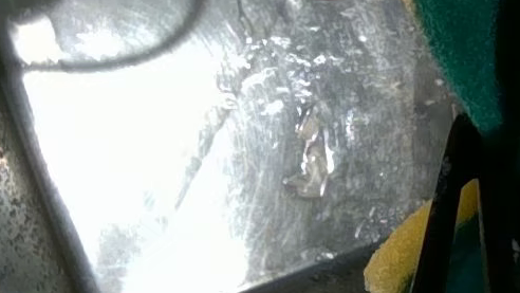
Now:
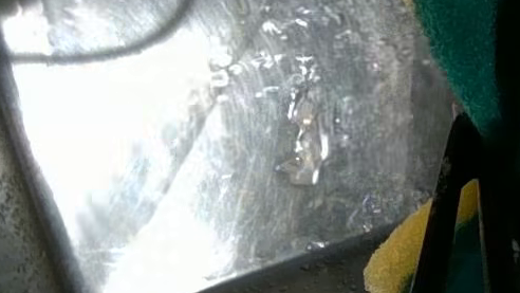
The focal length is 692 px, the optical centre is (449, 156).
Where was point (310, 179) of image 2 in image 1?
[317, 192]
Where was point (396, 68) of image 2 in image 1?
[399, 82]
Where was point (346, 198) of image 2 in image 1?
[353, 209]
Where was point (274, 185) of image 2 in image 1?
[282, 199]
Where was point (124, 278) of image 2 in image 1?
out of view
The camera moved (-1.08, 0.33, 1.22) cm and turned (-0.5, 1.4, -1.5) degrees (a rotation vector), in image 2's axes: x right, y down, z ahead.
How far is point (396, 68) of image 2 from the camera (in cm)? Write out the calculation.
In image 1: (399, 82)
Lens distortion: small
With the camera's turn undone = (399, 82) rotated by (0.5, -1.4, 1.5) degrees = (384, 74)
Parallax in x = 384 - 396 = -12 px
Pixels from centre = 384 - 449 = -65 px
Depth = (focal length × move right - pixels from centre × move ahead) / parallax = (692 × (-1.08) - (-65) × 1.22) / (-12) = (-747.36 - (-79.3)) / (-12) = -668.06 / (-12) = 55.7 cm
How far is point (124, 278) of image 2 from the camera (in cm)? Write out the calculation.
In image 1: out of view, so can't triangulate
Depth by eye ≈ 47.2 cm
